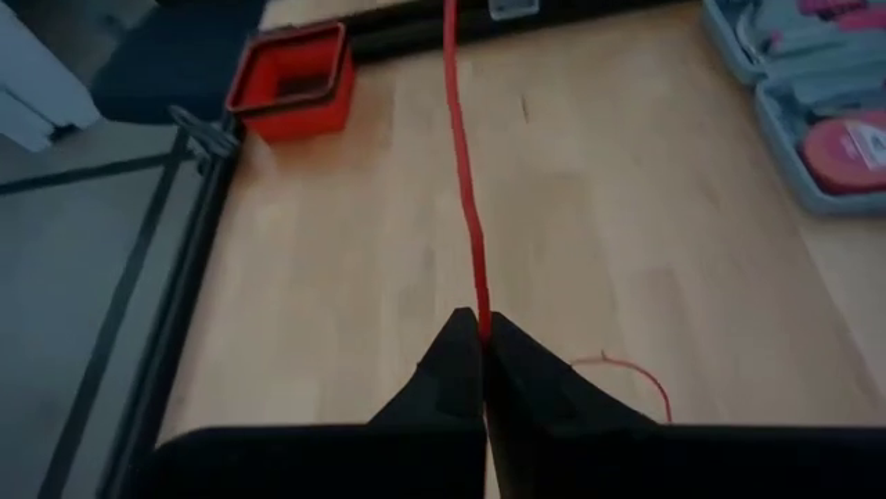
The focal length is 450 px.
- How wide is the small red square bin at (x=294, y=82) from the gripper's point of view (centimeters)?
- 12.4 cm
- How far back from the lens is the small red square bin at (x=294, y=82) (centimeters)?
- 50.1 cm
